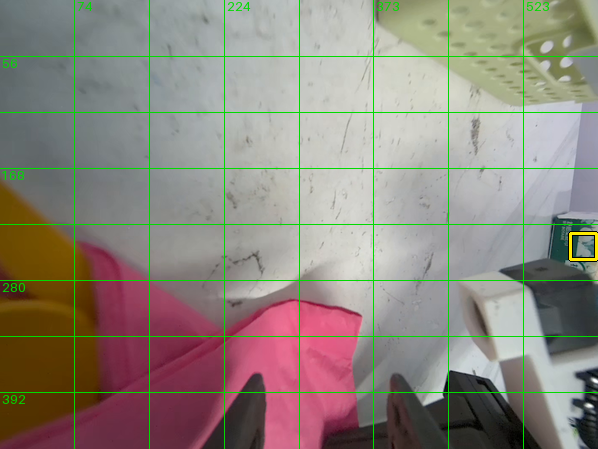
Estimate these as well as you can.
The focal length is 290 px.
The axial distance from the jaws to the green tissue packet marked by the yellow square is 265 mm.
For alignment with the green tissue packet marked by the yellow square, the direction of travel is right.
